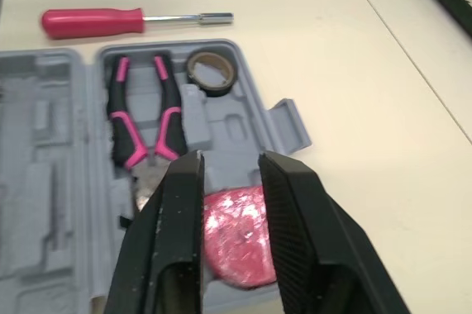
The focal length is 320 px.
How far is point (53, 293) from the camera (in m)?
0.166
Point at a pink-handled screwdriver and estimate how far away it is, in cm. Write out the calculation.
Position in the image: (61, 23)
Endpoints: (41, 24), (232, 20)
Apparent span = sqrt((232 - 41)^2 + (24 - 20)^2) = 191 px
Real span ≈ 17.2 cm
Depth = focal length * real span / apparent span = 320 * 17.2 / 191 = 28.8 cm
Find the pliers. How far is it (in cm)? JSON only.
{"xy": [129, 149], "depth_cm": 21.1}
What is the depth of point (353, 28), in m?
0.340
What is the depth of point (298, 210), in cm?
6.6
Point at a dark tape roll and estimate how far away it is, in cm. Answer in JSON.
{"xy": [210, 59], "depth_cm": 27.4}
